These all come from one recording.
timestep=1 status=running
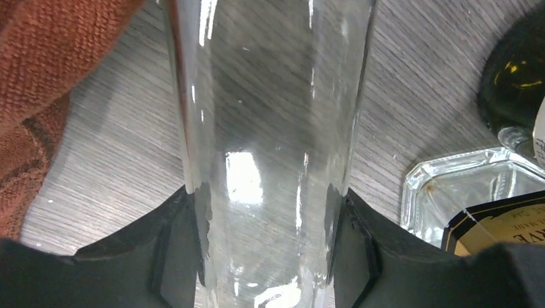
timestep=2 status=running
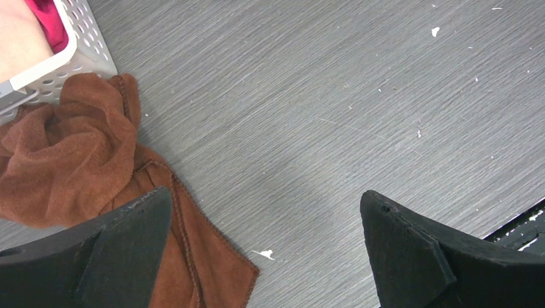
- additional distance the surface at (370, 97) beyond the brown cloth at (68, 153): 5.9 cm
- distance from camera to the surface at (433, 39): 32.0 cm
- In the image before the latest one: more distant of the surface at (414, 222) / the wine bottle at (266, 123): the surface at (414, 222)
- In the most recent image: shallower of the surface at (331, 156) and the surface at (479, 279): the surface at (479, 279)
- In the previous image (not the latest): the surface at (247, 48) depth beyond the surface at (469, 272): 8.2 cm
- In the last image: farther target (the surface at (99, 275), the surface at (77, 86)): the surface at (77, 86)
